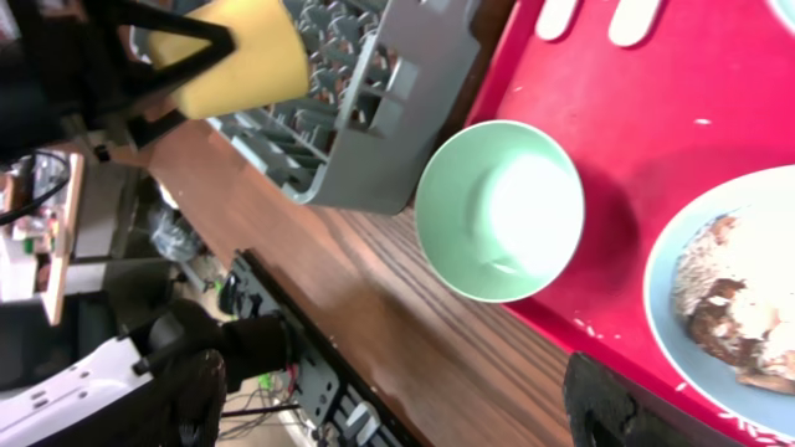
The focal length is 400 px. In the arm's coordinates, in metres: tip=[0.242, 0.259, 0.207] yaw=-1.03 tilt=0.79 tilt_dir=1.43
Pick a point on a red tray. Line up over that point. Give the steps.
Red tray: at (666, 112)
Spot straight below the gripper: (597, 285)
Gap right in the picture ~ 0.040 m
Gap up in the picture ~ 0.108 m
Picture right, in the arm's axes = (cos(yaw), sin(yaw)) = (cos(-1.03), sin(-1.03)) = (0.515, -0.857)
Picture up, in the arm's axes = (-sin(yaw), cos(yaw)) = (0.857, 0.515)
Move = gap right * picture right + gap up * picture up = 0.040 * (0.515, -0.857) + 0.108 * (0.857, 0.515) = (0.113, 0.021) m
Target = tip + move = (0.242, 0.259) + (0.113, 0.021) = (0.355, 0.280) m
Distance to move = sqrt(0.113**2 + 0.021**2) = 0.115 m
Lined up before moving (within 0.02 m)? 0.115 >= 0.02, so no
